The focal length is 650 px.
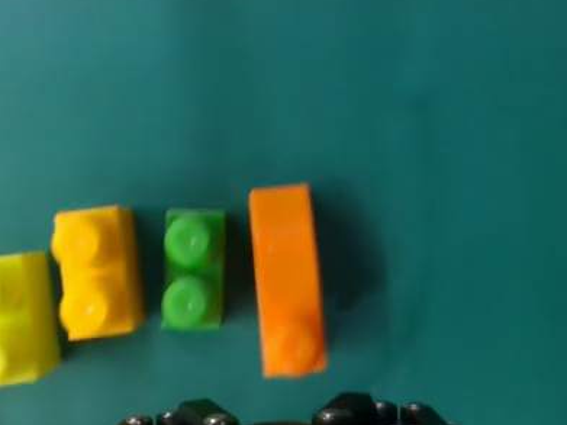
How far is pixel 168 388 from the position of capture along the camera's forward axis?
367mm

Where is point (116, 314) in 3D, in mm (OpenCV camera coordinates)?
(-82, 50, 321)

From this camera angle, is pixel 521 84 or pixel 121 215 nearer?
pixel 121 215

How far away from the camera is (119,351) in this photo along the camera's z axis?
36.6 cm

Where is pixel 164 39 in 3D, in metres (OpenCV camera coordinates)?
(-0.066, -0.096, 0.370)

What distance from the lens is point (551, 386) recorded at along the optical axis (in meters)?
0.374

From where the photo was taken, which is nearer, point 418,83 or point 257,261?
point 257,261

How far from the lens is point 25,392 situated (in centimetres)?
36.4

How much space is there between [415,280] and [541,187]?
0.089 metres

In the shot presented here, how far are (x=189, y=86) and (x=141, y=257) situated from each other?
10.0 cm

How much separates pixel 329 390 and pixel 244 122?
16.0 centimetres

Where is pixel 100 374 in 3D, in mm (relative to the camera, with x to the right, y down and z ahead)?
(-103, 91, 366)

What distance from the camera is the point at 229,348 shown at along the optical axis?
36.9cm

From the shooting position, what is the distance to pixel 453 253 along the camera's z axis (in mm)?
374

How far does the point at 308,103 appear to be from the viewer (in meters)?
0.372

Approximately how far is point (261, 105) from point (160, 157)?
0.211ft

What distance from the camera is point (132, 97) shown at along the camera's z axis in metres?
0.369

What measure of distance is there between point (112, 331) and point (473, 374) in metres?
0.203

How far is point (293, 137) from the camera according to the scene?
37.1cm

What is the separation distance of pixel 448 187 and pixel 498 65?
0.243 feet
